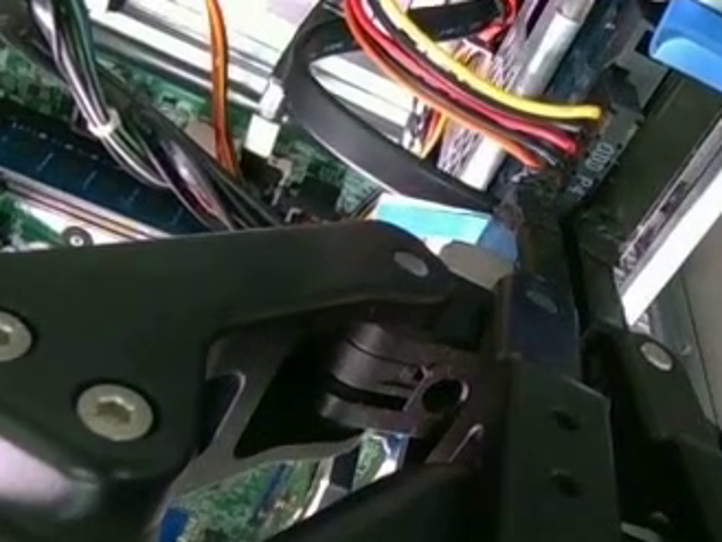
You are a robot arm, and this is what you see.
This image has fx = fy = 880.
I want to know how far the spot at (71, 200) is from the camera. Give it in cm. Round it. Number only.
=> 30
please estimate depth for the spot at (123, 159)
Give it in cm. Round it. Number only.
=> 26
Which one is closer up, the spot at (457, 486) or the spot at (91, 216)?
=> spot at (457, 486)
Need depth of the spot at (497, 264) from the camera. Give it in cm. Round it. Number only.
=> 13
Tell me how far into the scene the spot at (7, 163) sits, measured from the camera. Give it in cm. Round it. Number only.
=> 31
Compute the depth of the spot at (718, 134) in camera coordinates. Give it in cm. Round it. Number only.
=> 15
